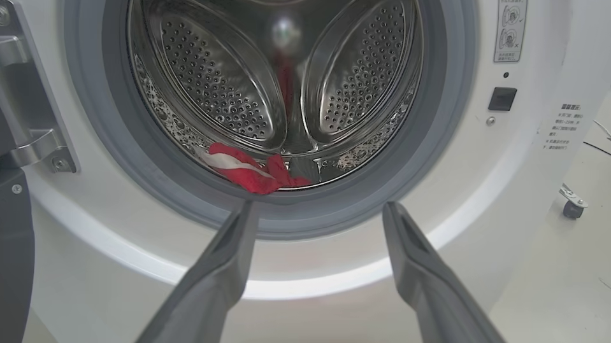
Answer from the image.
Query: Determine whether the spot at column 45, row 130 is located at a distance greater than 60 centimetres from the camera. True or false?
Result: False.
Query: Determine whether the spot at column 369, row 221 is located at a distance greater than 70 centimetres from the camera. True or false?
Result: False.
Query: Determine whether the spot at column 90, row 328 is located at a distance greater than 57 centimetres from the camera. True or false?
Result: False.
Query: Determine whether the spot at column 441, row 82 is located at a distance greater than 40 centimetres from the camera. True or false?
Result: False.
Query: Determine whether the spot at column 320, row 210 is located at a distance greater than 50 centimetres from the camera. True or false?
Result: False.
